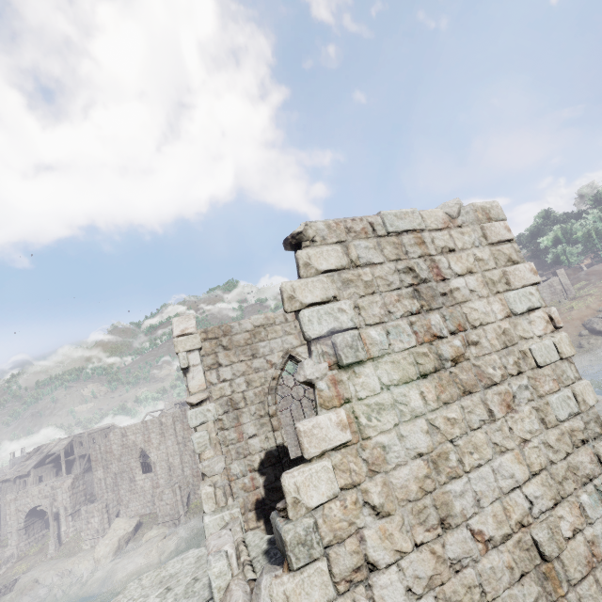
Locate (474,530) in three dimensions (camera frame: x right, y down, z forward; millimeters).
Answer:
(2063, 2723, 3578)

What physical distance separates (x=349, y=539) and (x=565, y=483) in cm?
333

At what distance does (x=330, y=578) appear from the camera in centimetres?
297

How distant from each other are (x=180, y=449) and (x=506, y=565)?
36830 millimetres

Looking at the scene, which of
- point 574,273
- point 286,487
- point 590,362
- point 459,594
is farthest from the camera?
point 574,273

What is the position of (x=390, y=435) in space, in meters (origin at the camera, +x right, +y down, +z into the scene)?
(1.08, 1.61, 3.62)

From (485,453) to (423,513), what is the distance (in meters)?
1.20

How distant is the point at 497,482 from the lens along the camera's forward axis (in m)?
3.86

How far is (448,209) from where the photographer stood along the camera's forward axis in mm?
5078

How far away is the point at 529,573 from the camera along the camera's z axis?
362 cm

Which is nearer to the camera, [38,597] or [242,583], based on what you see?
[242,583]

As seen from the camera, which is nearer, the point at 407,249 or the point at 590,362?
the point at 407,249

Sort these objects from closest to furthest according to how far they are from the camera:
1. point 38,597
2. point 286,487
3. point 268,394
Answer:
point 286,487, point 268,394, point 38,597

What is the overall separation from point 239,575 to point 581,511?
461cm

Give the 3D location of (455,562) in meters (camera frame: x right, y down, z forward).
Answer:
(1.75, 2.95, 3.40)

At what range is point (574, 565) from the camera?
3834mm

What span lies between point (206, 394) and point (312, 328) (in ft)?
13.2

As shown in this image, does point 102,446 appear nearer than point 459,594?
No

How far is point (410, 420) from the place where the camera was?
3752mm

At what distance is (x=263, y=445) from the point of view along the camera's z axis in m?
8.28

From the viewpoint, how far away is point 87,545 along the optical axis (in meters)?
31.2

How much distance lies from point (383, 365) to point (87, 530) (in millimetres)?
42857

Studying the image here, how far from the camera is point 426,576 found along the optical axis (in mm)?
3260
